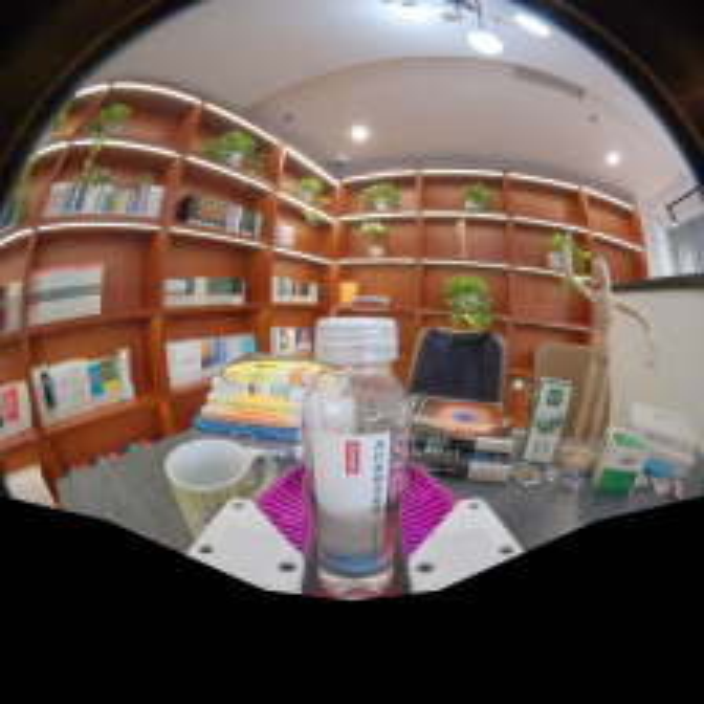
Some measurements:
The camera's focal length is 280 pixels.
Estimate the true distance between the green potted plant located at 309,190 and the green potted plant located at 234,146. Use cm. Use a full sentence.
The 3D distance between the green potted plant located at 309,190 and the green potted plant located at 234,146 comes to 94.2 centimetres.
